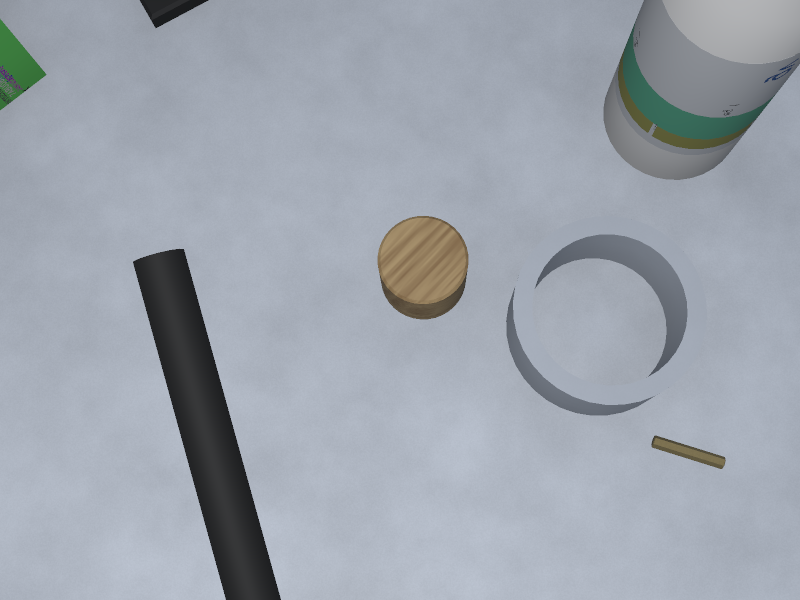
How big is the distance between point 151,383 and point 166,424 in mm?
24

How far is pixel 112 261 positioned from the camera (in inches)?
23.32

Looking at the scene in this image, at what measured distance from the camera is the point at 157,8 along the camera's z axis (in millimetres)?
609

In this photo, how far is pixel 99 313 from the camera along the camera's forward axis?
586mm

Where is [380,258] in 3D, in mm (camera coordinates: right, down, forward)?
(-10, -21, 545)

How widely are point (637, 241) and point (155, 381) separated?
0.862ft

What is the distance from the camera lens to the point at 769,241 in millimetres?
585

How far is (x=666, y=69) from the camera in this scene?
1.589 ft

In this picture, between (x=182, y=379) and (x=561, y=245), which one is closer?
(x=182, y=379)

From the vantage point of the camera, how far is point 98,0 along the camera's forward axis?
626 mm

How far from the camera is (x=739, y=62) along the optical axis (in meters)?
0.448

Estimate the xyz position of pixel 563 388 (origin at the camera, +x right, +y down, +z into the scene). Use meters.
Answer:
(0.079, 0.043, 0.523)

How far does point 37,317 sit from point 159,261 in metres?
0.178

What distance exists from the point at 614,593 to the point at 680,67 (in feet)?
0.861

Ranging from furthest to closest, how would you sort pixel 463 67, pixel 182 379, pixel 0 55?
pixel 463 67 → pixel 0 55 → pixel 182 379

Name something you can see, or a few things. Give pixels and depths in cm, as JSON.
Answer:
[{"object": "cylinder", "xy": [423, 267], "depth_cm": 54.3}]

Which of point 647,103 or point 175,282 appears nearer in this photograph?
point 175,282

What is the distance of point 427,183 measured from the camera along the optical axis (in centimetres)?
59.7
